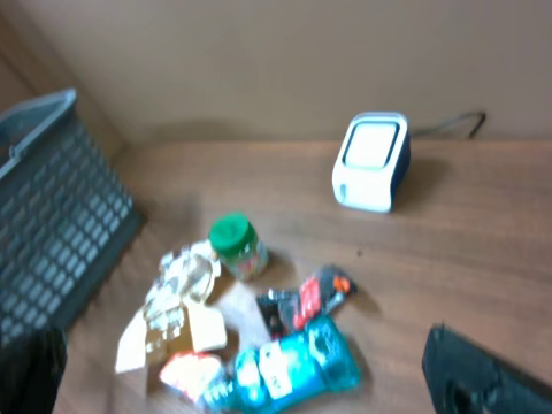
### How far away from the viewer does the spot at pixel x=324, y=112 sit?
69.2 cm

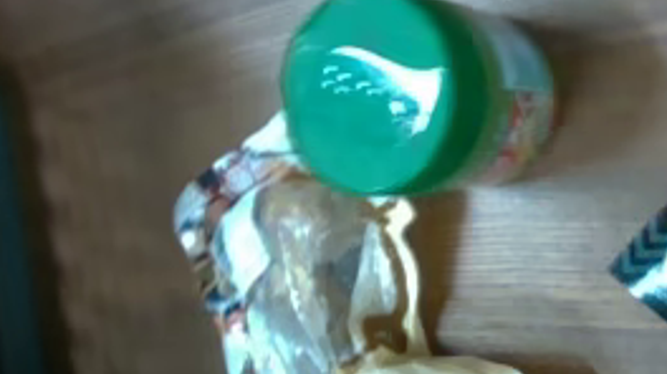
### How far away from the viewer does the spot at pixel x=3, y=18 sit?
51.8 cm

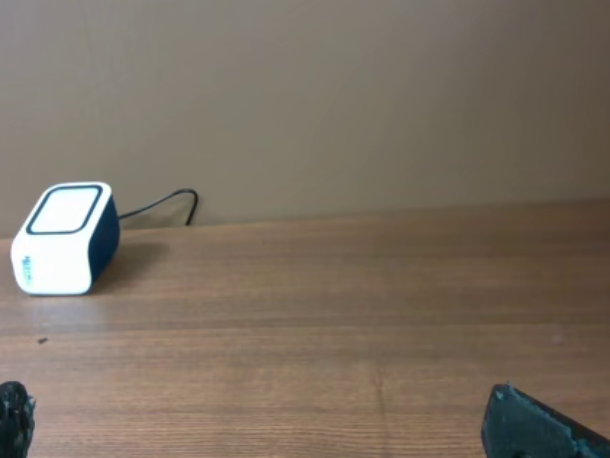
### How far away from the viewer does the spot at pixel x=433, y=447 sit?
30.8 cm

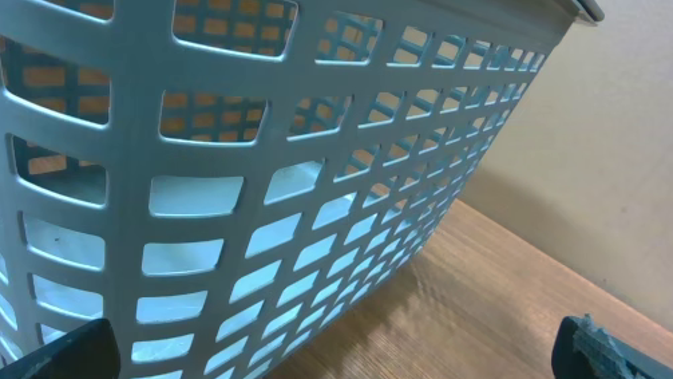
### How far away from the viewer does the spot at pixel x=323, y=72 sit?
11.8 cm

